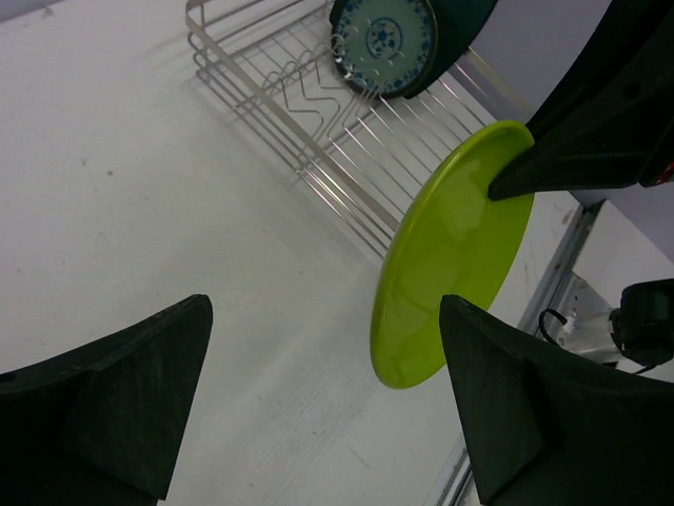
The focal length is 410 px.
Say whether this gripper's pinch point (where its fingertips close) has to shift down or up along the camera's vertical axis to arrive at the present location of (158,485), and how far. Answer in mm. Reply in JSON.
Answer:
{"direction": "down", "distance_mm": 43}

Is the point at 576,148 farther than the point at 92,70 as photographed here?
No

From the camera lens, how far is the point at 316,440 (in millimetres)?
418

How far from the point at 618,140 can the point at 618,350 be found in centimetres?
40.2

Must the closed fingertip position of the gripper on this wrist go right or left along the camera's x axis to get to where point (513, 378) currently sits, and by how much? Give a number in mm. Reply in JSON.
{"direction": "right", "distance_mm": 42}

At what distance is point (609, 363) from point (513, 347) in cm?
55.7

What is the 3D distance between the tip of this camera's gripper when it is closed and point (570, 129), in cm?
15.7

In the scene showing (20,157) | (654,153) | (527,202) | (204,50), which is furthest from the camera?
(204,50)

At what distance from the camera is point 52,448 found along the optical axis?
68 mm

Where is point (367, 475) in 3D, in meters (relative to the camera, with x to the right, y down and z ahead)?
(0.028, 0.226, 0.425)

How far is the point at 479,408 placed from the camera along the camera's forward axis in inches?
4.20

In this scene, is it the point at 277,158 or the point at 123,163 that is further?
the point at 277,158

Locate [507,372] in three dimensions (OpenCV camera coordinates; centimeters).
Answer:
(3.6, 2.5, 8.9)

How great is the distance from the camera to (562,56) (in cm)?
62.9

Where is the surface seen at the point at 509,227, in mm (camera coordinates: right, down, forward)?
(106, -20, 256)

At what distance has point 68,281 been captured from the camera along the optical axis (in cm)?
38.2

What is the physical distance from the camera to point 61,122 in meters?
0.428

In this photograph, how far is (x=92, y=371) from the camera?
0.080m

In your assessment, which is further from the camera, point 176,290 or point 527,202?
point 176,290

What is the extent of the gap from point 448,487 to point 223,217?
1.283 feet

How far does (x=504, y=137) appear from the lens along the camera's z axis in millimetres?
200

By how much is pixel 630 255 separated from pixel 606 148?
0.596 metres

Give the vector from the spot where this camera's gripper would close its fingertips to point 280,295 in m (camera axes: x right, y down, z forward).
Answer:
(-0.060, 0.024, 0.306)

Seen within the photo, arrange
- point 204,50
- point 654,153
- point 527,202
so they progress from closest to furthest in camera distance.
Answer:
point 654,153 < point 527,202 < point 204,50

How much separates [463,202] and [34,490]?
20.9 cm

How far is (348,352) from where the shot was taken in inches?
18.21

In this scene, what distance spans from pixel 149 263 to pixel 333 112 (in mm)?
319
